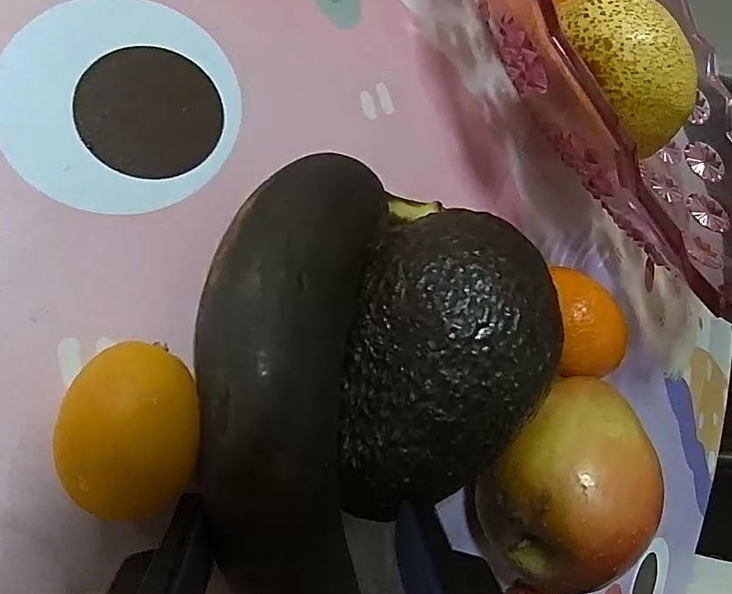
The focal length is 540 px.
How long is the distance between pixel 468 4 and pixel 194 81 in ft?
0.500

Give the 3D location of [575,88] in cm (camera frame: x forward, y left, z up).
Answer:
(13.9, -6.1, 6.1)

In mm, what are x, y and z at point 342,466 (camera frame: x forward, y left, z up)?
(115, 5, -37)

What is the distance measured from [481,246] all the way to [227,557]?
0.086 meters

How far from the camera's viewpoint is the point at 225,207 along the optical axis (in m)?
0.139

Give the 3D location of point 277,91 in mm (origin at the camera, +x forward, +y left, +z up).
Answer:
(155, 25, 63)

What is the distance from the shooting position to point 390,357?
0.113m

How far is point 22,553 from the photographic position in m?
0.093

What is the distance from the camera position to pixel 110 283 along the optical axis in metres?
0.117

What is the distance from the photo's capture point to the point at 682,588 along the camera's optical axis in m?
0.314

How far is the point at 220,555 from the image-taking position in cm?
10.1

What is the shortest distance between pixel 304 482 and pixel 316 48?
137mm

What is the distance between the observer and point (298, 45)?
163 mm

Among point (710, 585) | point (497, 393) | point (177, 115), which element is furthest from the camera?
point (710, 585)

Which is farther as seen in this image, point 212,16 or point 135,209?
point 212,16

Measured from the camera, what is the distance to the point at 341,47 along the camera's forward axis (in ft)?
0.570

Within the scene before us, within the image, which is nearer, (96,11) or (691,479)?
(96,11)

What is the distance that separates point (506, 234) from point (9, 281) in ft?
0.375

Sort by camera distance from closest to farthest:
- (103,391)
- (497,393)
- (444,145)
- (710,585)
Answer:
(103,391) → (497,393) → (444,145) → (710,585)

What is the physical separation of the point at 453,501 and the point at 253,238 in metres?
0.115

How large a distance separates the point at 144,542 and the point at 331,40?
0.164 metres

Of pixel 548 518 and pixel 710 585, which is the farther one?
pixel 710 585

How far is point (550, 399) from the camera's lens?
156 millimetres
